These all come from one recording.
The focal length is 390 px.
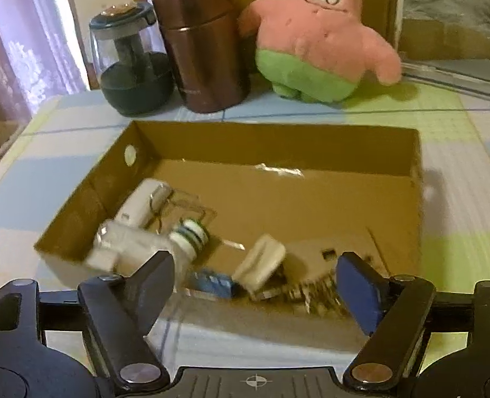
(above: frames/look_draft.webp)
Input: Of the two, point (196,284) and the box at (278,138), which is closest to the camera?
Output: point (196,284)
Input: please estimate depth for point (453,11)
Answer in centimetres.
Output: 44.7 centimetres
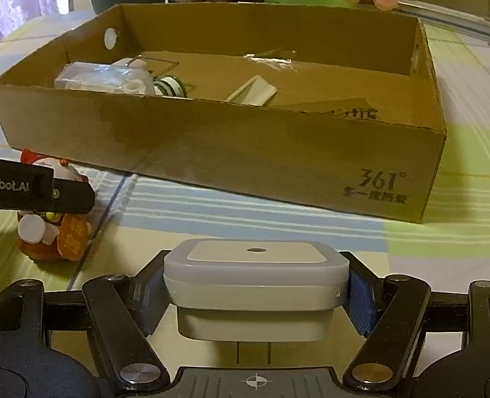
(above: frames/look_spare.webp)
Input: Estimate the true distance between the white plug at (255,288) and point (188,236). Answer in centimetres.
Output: 12.1 centimetres
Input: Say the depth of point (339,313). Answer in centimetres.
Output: 16.2 centimetres
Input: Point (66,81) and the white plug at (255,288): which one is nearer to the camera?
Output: the white plug at (255,288)
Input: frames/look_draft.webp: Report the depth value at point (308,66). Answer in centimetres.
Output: 47.6 centimetres
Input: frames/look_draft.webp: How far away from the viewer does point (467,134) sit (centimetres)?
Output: 43.4 centimetres
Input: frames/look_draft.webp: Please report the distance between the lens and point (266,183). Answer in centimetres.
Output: 43.8 centimetres
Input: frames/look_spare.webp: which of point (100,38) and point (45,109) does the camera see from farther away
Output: point (100,38)
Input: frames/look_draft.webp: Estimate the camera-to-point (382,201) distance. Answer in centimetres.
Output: 38.8 centimetres
